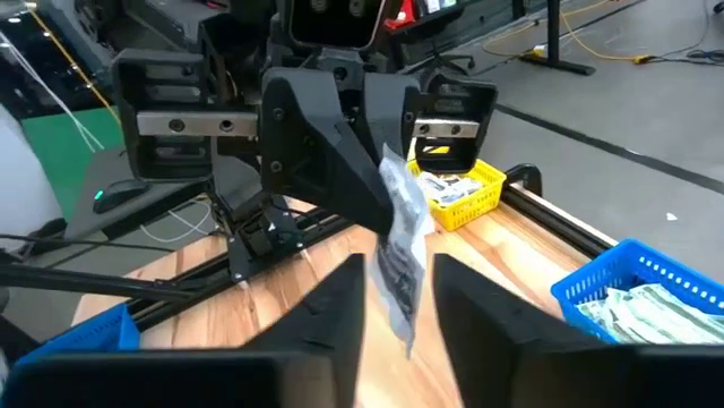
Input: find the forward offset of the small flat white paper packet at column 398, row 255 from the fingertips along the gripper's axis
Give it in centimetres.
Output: 0.8cm more.
